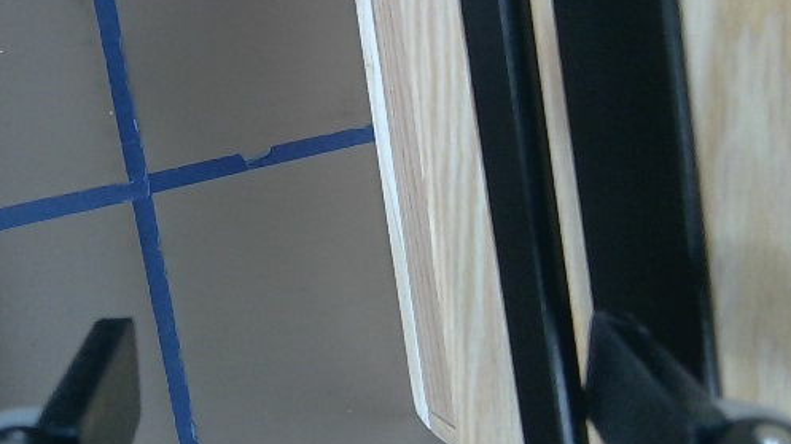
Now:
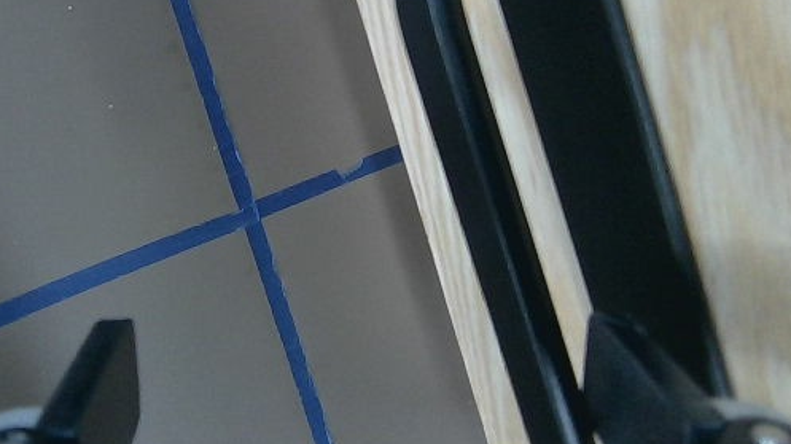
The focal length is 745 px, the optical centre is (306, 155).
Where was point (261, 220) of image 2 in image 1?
[152, 195]
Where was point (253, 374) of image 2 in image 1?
hidden
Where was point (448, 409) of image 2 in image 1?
[323, 416]
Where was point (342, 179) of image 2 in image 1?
[246, 164]
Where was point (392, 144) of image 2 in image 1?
[309, 134]
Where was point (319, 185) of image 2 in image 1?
[219, 168]
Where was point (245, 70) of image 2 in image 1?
[157, 36]
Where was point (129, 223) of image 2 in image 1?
[5, 178]
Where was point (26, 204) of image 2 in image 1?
out of view
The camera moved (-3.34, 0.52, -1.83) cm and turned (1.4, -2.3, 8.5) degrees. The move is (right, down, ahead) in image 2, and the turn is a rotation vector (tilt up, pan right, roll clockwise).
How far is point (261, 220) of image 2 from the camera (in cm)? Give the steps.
In image 1: (152, 195)
Lens distortion: small
Corrected for the turn = (152, 195) rotated by (-1.4, 2.3, -8.5) degrees = (191, 233)
Shift in x = 191 − 261 = -70 px
Pixels from centre = 191 − 306 = -115 px
Depth = (focal length × move right − pixels from centre × move ahead) ÷ shift = (745 × (-3.34) − (-115) × (-1.83)) ÷ (-70) = (-2488.3 − 210.45) ÷ (-70) = -2698.75 ÷ (-70) = 38.6 cm
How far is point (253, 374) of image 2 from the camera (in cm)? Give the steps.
In image 1: hidden, so can't triangulate
Depth by eye ≈ 38.4 cm
